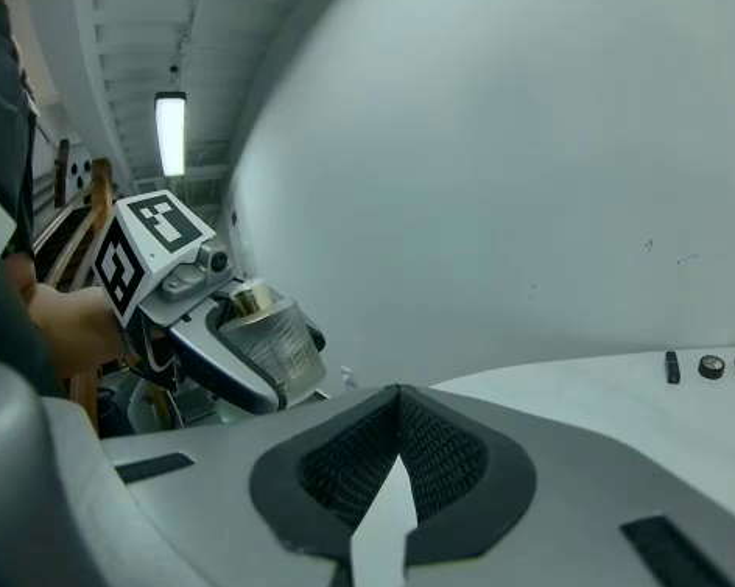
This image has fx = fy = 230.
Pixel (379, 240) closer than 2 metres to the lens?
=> yes
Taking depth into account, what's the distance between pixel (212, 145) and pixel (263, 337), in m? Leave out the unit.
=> 2.921
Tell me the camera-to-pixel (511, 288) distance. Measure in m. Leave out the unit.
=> 0.481
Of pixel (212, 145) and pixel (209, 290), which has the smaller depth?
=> pixel (209, 290)
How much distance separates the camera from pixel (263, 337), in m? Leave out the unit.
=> 0.171
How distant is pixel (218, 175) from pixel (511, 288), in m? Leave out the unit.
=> 3.166
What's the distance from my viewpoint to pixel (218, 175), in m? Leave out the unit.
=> 2.407
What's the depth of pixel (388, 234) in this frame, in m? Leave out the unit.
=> 0.739
